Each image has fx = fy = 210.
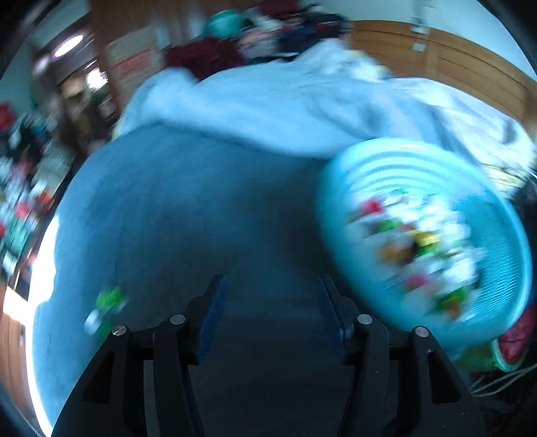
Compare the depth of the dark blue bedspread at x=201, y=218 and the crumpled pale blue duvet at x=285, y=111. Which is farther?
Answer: The crumpled pale blue duvet.
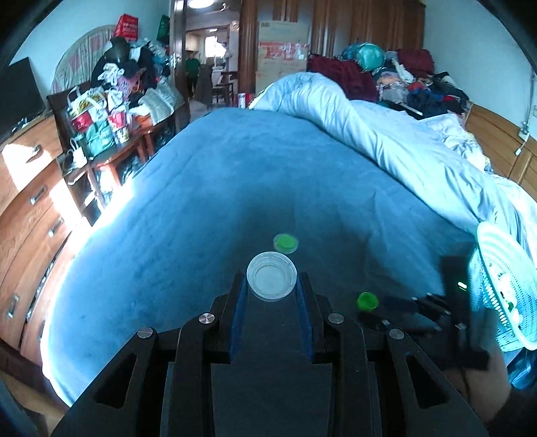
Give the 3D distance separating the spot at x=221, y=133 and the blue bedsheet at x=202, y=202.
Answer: 43.5 cm.
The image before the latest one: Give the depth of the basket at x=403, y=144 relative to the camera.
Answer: 29.9 cm.
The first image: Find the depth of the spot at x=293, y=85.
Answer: 66.6 cm.
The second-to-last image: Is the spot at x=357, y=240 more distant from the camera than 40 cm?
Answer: No.
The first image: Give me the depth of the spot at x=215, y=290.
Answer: 9.7 cm.
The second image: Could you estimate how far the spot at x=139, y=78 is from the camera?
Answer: 101.4 cm.
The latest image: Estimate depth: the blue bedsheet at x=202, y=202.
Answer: 38.9 cm.
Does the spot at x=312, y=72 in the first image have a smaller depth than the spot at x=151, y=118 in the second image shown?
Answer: Yes.
